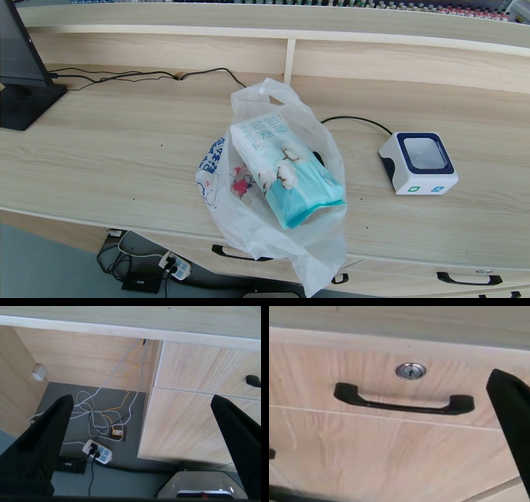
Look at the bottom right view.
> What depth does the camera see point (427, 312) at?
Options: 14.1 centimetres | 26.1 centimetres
26.1 centimetres
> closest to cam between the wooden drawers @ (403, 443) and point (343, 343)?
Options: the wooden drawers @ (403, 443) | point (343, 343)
point (343, 343)
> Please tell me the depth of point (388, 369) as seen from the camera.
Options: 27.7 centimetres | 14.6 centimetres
27.7 centimetres
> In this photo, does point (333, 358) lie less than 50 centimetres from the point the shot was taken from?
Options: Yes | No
Yes
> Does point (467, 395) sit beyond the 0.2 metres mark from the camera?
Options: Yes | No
Yes
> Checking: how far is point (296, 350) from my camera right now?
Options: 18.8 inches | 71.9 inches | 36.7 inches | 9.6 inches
9.6 inches
